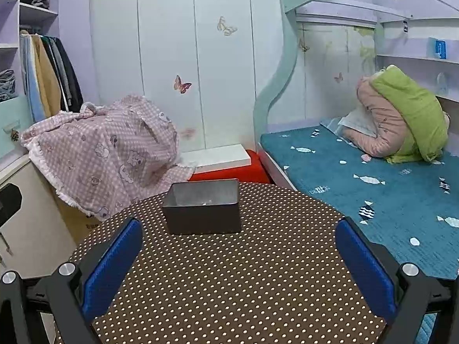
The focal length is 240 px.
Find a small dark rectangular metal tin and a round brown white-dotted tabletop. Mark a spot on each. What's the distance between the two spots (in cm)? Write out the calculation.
Small dark rectangular metal tin: pixel (201, 208), depth ≈ 41.7 cm
Round brown white-dotted tabletop: pixel (230, 308), depth ≈ 28.2 cm
Difference in the image plane ≈ 12.7 cm
Depth difference = 41.7 − 28.2 = 13.5 cm
Distance = √(difference in the image plane² + depth difference²) = √(12.7² + 13.5²) = 18.5 cm
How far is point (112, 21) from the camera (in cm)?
133.5
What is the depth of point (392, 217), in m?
0.79
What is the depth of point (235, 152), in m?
1.66
